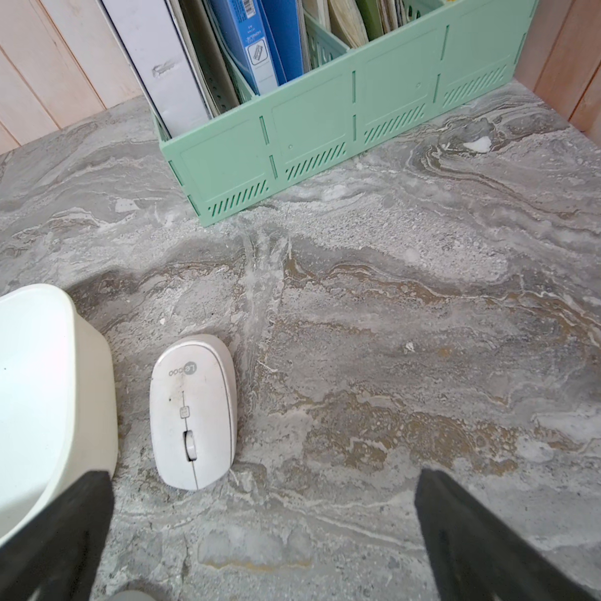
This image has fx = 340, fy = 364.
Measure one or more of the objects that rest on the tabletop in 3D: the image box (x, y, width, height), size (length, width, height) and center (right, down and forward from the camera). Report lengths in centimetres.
- white computer mouse: [150, 335, 87, 155]; [8.8, 5.7, 3.2]; [-7.0, 7.1, 22.9] cm

